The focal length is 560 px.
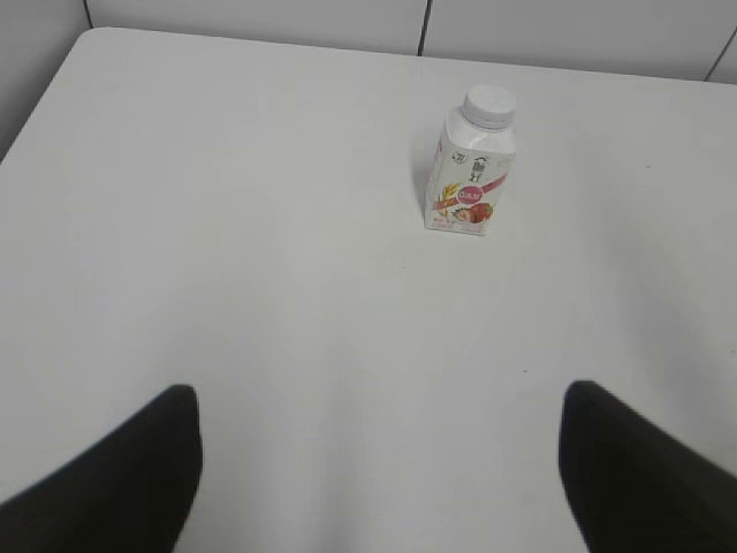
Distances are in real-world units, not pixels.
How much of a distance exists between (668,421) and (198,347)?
32.6cm

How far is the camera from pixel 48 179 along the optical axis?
49.5 cm

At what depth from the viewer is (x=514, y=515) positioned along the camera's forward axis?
33.8cm

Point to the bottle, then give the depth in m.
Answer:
[469,173], 0.444 m

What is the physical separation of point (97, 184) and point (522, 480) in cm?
41.3

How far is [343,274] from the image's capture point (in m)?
0.45

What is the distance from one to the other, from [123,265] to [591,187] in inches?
16.77

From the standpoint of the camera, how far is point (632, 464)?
9.0cm

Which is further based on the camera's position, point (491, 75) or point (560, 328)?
point (491, 75)

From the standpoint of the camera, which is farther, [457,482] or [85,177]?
[85,177]

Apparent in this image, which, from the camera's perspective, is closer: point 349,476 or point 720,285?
point 349,476

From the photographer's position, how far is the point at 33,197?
0.48 m

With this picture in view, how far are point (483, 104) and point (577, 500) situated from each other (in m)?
0.36

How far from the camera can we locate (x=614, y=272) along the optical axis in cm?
47.7

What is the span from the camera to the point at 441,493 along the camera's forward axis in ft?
1.12

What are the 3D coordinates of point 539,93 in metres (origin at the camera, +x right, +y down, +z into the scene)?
(0.198, -0.190, 0.660)

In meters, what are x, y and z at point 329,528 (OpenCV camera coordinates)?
(-0.022, 0.154, 0.325)

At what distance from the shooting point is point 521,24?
0.69 meters
